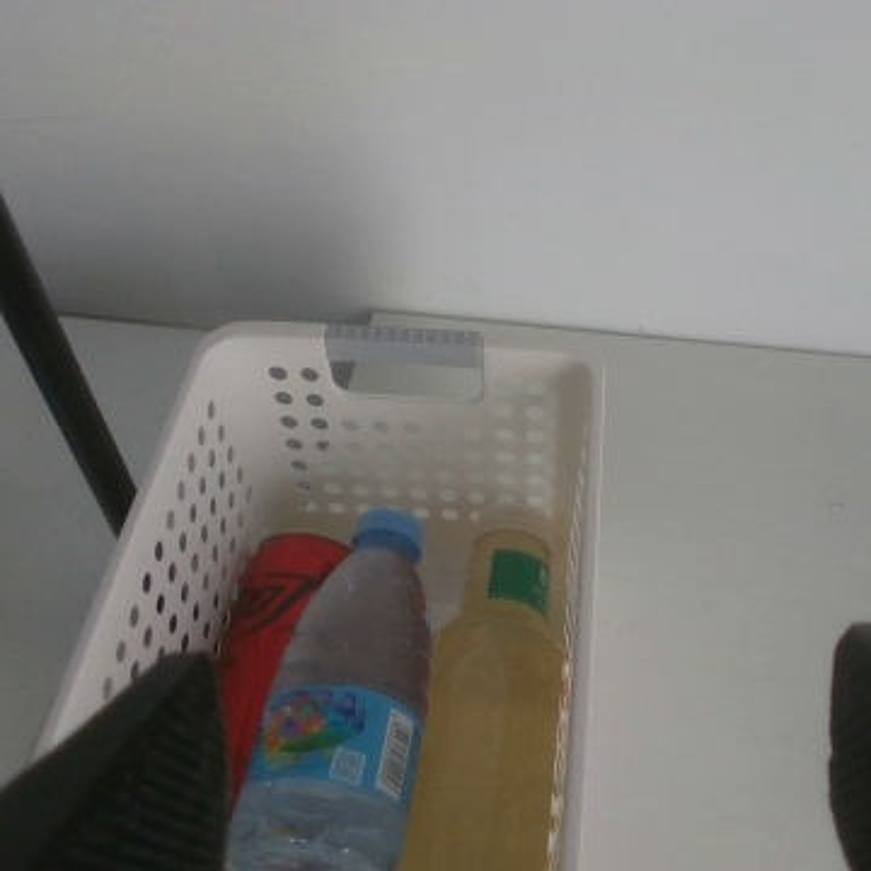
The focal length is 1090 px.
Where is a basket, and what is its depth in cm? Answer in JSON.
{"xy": [339, 422], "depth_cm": 51.3}
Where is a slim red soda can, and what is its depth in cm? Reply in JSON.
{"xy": [296, 557], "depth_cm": 49.7}
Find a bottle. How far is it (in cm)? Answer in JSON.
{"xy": [322, 802], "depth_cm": 35.7}
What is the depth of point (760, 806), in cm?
48.2
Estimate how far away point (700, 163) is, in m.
0.57
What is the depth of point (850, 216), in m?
0.58
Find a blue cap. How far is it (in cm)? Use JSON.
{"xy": [388, 528], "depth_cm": 47.1}
